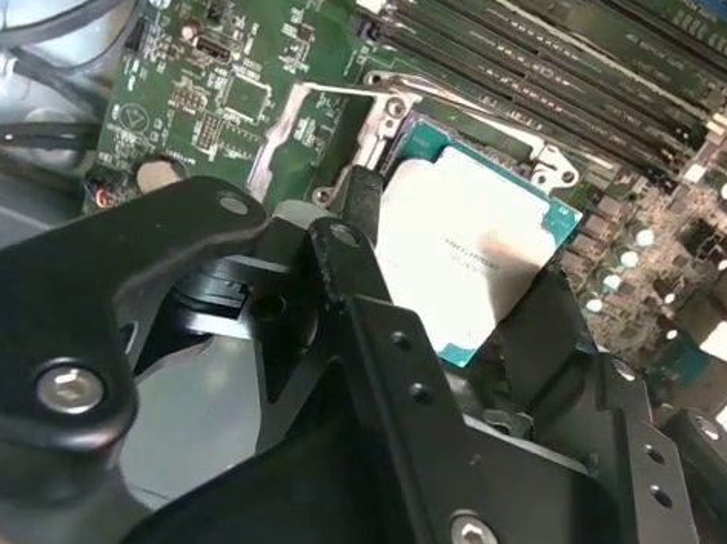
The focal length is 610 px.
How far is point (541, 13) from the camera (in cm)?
24.0
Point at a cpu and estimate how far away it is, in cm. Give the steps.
Location: (468, 243)
Endpoints: (380, 206), (523, 293)
Apparent size = sqrt((523 - 380)^2 + (293 - 206)^2) = 167 px
Real size ≈ 4.2 cm
Depth = focal length * real size / apparent size = 610 * 4.2 / 167 = 15.3 cm
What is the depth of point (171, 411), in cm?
22.8
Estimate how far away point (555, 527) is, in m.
0.08
